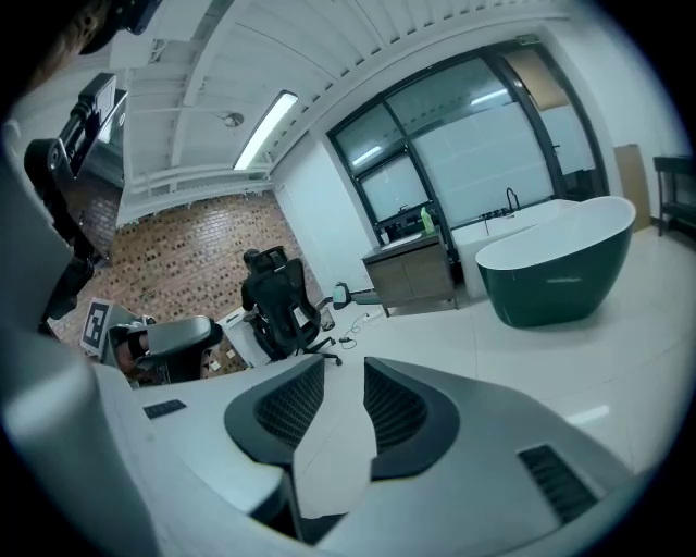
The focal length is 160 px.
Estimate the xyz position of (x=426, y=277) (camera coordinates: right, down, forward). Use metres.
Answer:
(0.749, 0.023, 1.408)

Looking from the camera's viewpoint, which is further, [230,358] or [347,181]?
[347,181]

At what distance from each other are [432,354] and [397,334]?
0.43 m

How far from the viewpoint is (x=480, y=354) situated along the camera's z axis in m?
0.84

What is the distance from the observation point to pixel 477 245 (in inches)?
46.26

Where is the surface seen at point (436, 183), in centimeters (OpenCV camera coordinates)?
(116.8, -117.5, 177.3)

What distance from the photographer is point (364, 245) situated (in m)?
2.27

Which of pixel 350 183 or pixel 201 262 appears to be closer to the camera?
pixel 201 262

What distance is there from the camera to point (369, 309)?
2.21 m

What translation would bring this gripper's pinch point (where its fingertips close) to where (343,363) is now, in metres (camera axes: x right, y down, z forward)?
(-0.009, 0.757, 1.290)

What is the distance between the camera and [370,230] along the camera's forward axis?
231.0 cm

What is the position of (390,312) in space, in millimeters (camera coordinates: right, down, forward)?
(548, 444, 1886)

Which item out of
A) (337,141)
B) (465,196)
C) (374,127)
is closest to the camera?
(465,196)

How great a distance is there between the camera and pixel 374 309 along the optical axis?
2142 mm

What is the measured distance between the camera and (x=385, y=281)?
1.64 meters

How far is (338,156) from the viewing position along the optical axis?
2133 mm

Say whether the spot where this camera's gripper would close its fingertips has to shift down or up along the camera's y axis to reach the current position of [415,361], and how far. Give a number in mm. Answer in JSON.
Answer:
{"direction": "down", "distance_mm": 582}

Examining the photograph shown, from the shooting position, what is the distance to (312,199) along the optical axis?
2.39m

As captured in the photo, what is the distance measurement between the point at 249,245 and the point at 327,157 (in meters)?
1.69

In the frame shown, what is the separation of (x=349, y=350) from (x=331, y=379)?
0.35 metres

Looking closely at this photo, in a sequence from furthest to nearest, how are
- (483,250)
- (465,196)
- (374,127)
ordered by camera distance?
(374,127) > (465,196) > (483,250)

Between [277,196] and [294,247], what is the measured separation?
1.01 meters

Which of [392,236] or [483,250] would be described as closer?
[483,250]

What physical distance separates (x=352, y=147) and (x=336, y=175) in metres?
0.60

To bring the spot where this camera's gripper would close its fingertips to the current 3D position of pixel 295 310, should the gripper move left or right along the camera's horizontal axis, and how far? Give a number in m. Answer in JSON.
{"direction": "left", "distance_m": 0.391}

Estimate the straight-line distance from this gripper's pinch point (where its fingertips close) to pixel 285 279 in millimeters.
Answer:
1191

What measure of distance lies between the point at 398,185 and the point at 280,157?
1.92 m
